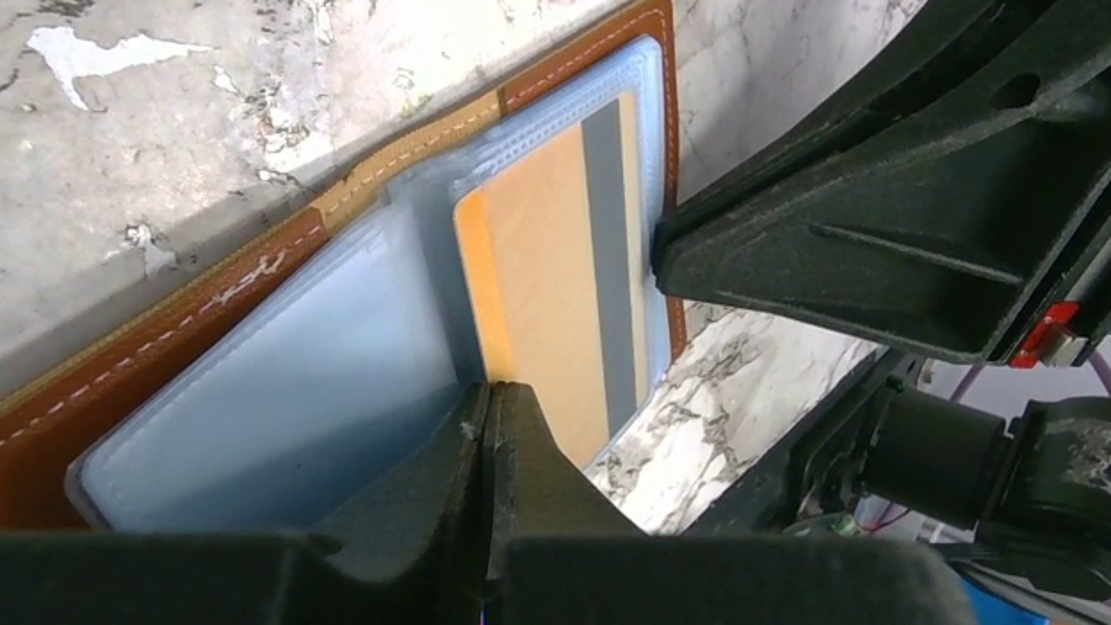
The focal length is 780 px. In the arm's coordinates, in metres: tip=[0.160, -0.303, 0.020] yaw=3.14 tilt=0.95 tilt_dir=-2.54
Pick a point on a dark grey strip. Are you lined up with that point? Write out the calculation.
Dark grey strip: pixel (599, 127)
Spot straight below the gripper: (446, 376)
Gap right in the picture ~ 0.033 m
Gap up in the picture ~ 0.047 m
Picture right, in the arm's axes = (cos(yaw), sin(yaw)) = (cos(3.14), sin(3.14)) = (-1.000, 0.002)
Picture up, in the arm's axes = (-sin(yaw), cos(yaw)) = (-0.002, -1.000)
Move = gap right * picture right + gap up * picture up = 0.033 * (-1.000, 0.002) + 0.047 * (-0.002, -1.000) = (-0.033, -0.047) m
Target = tip + move = (0.160, -0.303) + (-0.033, -0.047) = (0.127, -0.350) m
Length of the move = sqrt((-0.033)**2 + (-0.047)**2) = 0.057 m
Lined up (within 0.02 m)? 0.057 >= 0.02, so no
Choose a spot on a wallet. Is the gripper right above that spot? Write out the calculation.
Wallet: pixel (453, 275)
Spot straight below the gripper: (446, 376)
Gap right in the picture ~ -0.007 m
Gap up in the picture ~ 0.027 m
Picture right, in the arm's axes = (cos(yaw), sin(yaw)) = (cos(3.14), sin(3.14)) = (-1.000, 0.002)
Picture up, in the arm's axes = (-sin(yaw), cos(yaw)) = (-0.002, -1.000)
Move = gap right * picture right + gap up * picture up = -0.007 * (-1.000, 0.002) + 0.027 * (-0.002, -1.000) = (0.007, -0.027) m
Target = tip + move = (0.160, -0.303) + (0.007, -0.027) = (0.167, -0.330) m
Length of the move = sqrt(0.007**2 + (-0.027)**2) = 0.028 m
Lined up (within 0.02 m)? 0.028 >= 0.02, so no
